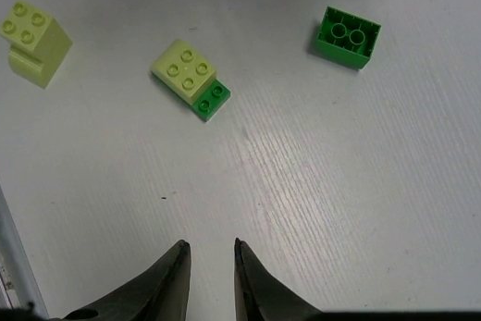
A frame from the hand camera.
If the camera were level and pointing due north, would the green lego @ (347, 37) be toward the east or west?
east
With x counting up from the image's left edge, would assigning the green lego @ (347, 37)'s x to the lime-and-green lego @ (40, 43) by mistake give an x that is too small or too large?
too large
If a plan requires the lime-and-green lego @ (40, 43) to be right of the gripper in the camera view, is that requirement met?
no
